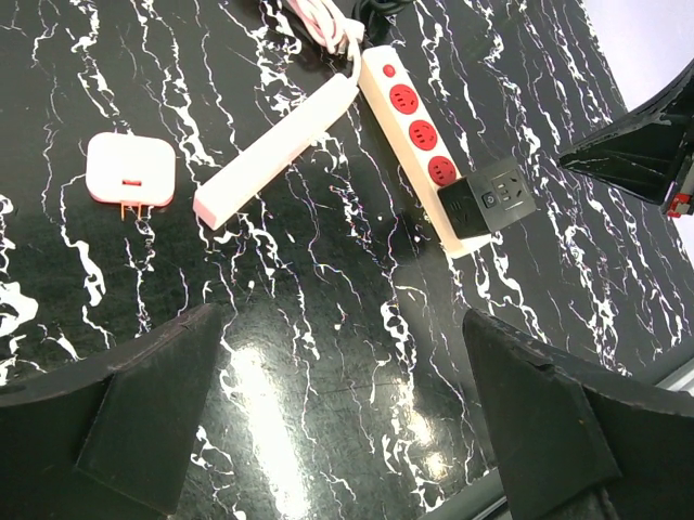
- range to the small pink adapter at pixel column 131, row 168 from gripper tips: 27.7 centimeters.
